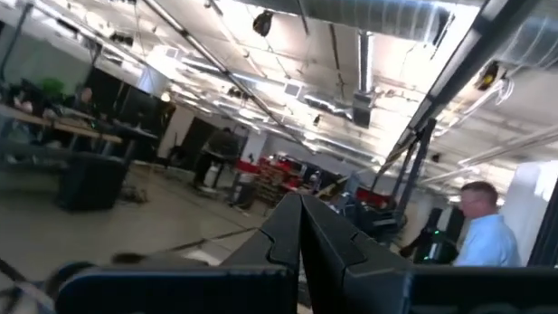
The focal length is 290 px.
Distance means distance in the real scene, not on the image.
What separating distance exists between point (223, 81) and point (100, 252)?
3921mm

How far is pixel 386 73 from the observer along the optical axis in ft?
13.736

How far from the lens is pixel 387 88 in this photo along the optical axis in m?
4.586

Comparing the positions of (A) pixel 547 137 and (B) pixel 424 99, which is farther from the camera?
(A) pixel 547 137

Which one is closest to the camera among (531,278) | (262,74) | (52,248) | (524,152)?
(531,278)

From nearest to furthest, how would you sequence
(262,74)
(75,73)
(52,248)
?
1. (52,248)
2. (75,73)
3. (262,74)

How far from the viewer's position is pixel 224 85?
5701 millimetres

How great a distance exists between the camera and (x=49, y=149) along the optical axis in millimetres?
3222

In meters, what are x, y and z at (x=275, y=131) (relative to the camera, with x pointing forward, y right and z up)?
(5.782, -0.073, 0.497)

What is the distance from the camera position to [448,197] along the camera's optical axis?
201.80 inches

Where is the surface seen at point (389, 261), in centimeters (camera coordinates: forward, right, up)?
(6.0, 2.2, -2.1)

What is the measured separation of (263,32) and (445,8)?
2.256m

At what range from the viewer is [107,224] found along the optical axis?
3161 millimetres

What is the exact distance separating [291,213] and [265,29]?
13.414 ft

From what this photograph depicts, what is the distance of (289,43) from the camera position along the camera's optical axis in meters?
4.285

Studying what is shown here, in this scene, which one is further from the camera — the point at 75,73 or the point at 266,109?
the point at 266,109

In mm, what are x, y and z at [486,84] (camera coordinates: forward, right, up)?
(3500, 2491, 870)

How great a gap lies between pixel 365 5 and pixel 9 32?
138.21 inches

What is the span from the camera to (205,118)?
5777 mm

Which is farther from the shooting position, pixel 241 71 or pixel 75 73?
pixel 241 71

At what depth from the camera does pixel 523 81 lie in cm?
332.7

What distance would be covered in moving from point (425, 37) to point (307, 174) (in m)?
3.344

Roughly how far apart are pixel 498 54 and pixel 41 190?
4.874 m
